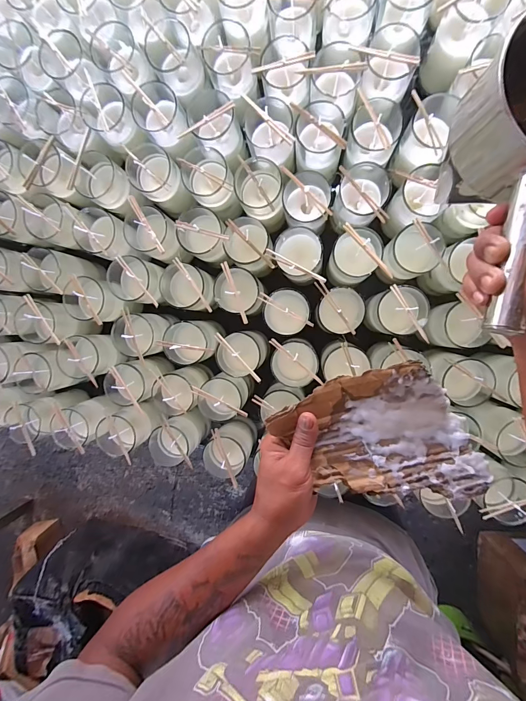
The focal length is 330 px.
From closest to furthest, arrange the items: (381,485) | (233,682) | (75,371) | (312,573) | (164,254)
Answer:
1. (233,682)
2. (381,485)
3. (312,573)
4. (164,254)
5. (75,371)

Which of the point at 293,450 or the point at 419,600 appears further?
the point at 419,600

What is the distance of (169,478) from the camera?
1.382 m

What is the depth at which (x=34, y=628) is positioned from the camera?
3.490 ft

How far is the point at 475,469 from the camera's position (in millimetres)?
300

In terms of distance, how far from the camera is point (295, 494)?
12.18 inches

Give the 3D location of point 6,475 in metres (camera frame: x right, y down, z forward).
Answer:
(-1.123, 0.547, 1.428)

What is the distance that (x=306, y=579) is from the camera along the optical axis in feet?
1.189

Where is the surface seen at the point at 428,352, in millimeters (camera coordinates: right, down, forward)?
(270, 3, 532)

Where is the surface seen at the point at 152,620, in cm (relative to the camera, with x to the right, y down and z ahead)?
(-10.7, 26.1, 31.6)

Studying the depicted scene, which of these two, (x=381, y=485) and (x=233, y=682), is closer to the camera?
(x=233, y=682)

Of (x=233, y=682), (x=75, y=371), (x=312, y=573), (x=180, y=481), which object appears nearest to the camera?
(x=233, y=682)

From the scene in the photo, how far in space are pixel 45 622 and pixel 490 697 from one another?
135.0 cm

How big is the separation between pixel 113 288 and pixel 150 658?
447 millimetres

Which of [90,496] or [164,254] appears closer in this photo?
[164,254]

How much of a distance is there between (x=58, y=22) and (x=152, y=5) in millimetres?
175

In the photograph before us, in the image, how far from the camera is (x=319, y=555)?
0.392 m

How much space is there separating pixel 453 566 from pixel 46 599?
1487 millimetres

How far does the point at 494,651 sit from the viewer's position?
1.169 meters

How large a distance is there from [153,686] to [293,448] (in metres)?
0.214

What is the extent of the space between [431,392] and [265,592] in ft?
0.886

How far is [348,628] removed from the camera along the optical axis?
1.036ft

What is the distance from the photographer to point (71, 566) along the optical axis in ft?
3.754
